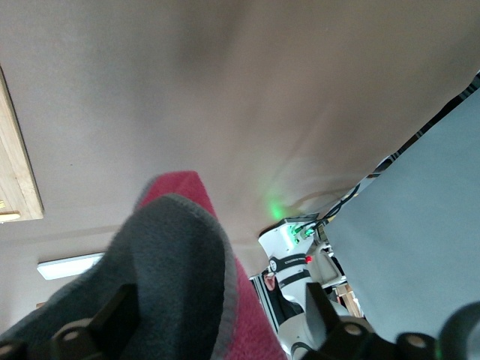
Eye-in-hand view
gripper-frame vertical shift to the cloth at x=180, y=255	2 cm up
left/right shift for the cloth at x=180, y=255	2 cm left
